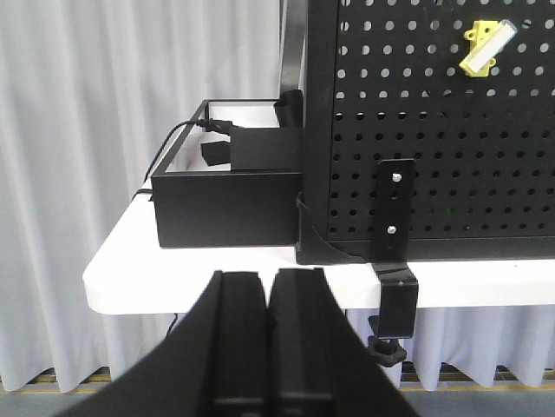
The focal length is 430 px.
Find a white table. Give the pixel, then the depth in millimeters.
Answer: (192, 270), 366 millimetres
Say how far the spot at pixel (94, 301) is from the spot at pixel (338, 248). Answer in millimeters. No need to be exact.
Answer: 204 millimetres
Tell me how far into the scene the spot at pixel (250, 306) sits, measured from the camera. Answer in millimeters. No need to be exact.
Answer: 97 millimetres
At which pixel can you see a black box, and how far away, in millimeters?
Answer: (227, 195), 377 millimetres
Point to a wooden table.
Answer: Wooden table not visible
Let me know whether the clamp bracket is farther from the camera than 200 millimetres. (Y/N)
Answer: Y
